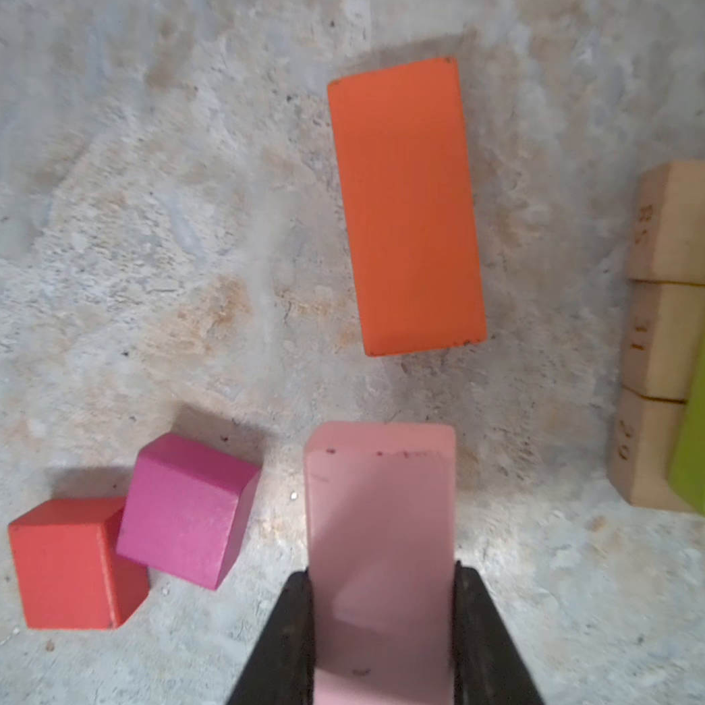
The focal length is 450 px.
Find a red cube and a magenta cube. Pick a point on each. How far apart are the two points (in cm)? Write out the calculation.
Red cube: at (82, 588), depth ≈ 12.7 cm
Magenta cube: at (190, 498), depth ≈ 11.9 cm
Gap across the image ≈ 4.3 cm
Depth gap = 12.7 − 11.9 = 0.8 cm
Total distance = √(gap across the image² + depth gap²) = √(4.3² + 0.8²) = 4.4 cm
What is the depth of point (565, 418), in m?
0.121
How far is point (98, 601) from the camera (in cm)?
12.7
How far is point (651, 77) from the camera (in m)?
0.109
